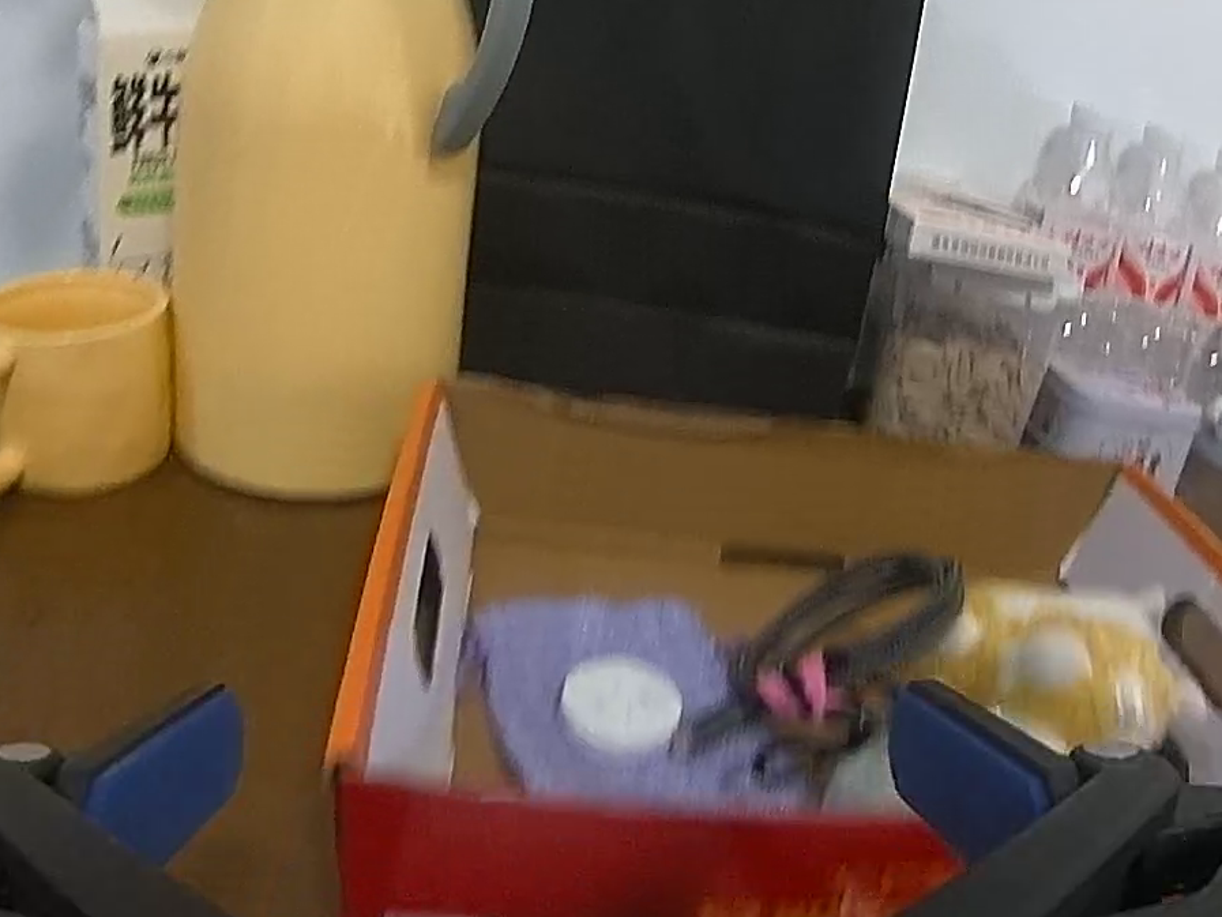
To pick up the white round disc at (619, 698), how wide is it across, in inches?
1.6 in

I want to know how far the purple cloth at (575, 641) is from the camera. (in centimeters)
36.0 cm

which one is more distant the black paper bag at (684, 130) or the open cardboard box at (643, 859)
the black paper bag

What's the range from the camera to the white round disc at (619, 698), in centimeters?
33.6 cm

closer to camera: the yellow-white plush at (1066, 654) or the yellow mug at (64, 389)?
the yellow-white plush

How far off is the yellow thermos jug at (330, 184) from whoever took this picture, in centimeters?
39.7 cm

